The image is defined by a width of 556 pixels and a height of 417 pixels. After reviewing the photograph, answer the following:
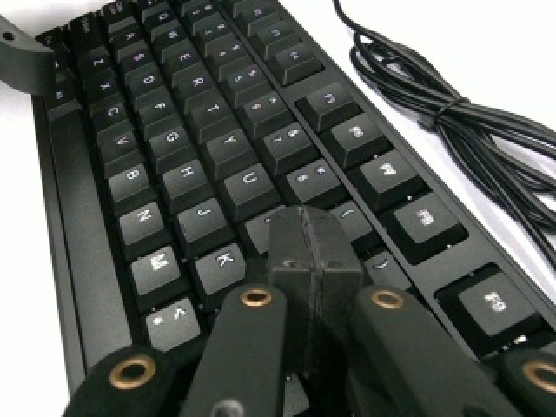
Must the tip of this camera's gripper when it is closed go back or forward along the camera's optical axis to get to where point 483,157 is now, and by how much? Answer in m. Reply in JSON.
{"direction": "forward", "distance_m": 0.020}

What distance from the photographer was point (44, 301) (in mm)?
133

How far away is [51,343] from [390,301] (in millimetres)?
117

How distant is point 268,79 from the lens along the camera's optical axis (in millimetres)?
155

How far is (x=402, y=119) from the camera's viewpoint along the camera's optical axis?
0.522 ft

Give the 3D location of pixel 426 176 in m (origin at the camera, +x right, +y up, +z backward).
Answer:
(0.047, 0.010, -0.121)

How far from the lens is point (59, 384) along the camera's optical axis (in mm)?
118

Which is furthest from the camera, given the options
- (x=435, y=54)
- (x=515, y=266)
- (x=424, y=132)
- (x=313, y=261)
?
(x=435, y=54)

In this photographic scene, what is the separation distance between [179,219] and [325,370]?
0.225ft

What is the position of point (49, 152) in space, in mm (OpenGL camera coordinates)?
(-96, 24, -154)

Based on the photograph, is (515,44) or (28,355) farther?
(515,44)

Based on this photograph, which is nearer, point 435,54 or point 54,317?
point 54,317

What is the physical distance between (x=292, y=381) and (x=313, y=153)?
0.076m

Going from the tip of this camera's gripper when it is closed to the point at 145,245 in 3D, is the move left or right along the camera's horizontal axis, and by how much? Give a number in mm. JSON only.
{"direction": "left", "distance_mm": 47}

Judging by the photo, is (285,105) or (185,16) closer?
(285,105)

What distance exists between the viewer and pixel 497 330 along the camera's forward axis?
0.305 feet

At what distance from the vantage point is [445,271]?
106 mm

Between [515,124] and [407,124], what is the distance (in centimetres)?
3.7

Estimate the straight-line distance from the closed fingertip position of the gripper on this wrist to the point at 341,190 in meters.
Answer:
0.023

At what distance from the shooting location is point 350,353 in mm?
75

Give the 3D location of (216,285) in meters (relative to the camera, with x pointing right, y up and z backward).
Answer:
(-0.018, -0.023, -0.110)

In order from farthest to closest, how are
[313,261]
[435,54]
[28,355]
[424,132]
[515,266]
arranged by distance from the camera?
[435,54]
[424,132]
[28,355]
[515,266]
[313,261]

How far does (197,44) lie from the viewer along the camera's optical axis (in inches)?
6.86

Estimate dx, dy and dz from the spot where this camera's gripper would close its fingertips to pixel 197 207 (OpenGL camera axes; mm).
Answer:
(-31, 9, -12)

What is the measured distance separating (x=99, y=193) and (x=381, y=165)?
100 mm

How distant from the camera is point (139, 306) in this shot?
0.112 meters

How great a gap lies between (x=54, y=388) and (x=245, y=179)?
0.092 metres
